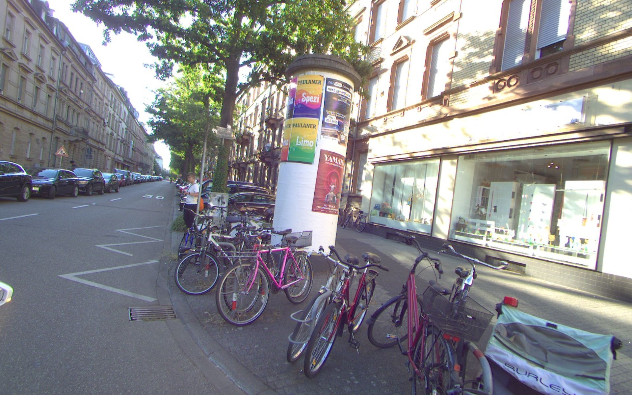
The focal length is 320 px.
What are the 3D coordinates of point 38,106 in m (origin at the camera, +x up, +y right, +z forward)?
(8.33, -24.12, 28.07)

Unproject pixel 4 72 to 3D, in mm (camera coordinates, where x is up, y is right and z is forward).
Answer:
(8969, -21836, 22646)

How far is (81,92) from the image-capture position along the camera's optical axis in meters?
38.9

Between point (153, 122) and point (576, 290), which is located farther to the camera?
point (153, 122)

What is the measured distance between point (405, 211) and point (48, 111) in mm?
34777

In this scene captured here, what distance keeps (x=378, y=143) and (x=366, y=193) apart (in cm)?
232

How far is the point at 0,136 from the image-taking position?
2296cm

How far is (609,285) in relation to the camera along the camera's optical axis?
6.67 metres

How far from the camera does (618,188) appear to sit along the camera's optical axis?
672cm

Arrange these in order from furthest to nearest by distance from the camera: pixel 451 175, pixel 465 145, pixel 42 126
pixel 42 126, pixel 451 175, pixel 465 145

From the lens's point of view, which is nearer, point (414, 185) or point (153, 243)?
point (153, 243)

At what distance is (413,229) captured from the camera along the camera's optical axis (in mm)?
12233

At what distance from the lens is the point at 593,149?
832 centimetres

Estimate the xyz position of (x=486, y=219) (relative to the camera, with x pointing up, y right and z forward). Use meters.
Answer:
(-0.42, 5.83, 11.25)

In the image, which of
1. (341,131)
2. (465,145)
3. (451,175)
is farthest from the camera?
(451,175)

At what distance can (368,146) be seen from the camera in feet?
52.8

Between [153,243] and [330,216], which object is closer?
[330,216]

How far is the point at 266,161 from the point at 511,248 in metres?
25.5

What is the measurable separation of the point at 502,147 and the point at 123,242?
1011cm

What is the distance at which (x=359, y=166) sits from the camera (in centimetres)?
1709

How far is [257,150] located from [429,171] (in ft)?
94.1

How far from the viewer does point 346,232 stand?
14570 mm

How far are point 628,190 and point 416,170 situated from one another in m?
7.11
